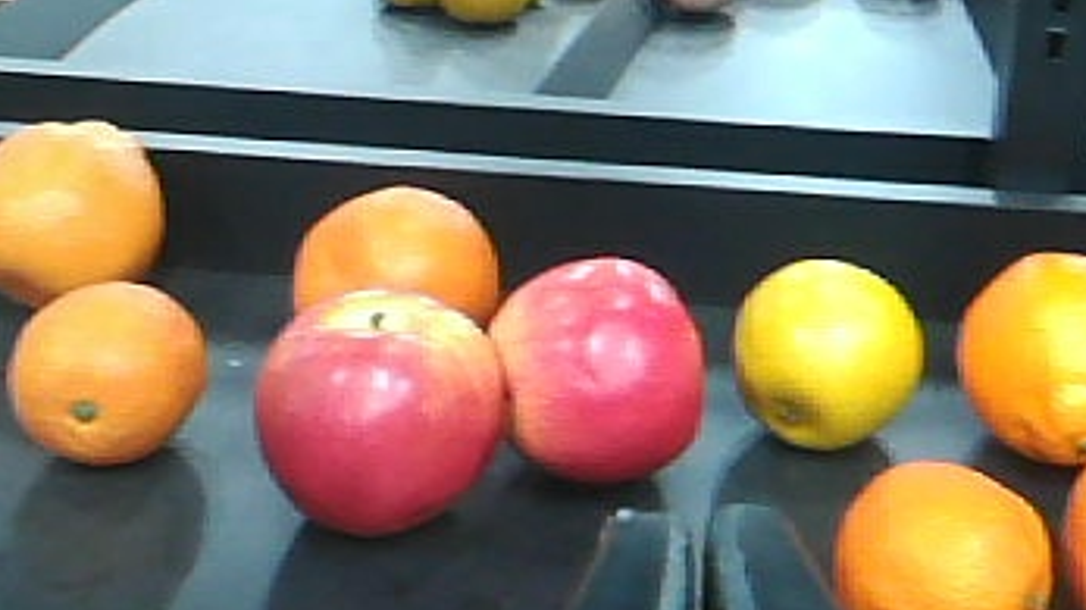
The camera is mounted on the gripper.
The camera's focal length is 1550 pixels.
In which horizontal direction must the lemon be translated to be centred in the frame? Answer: left
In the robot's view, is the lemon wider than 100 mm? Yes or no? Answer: no
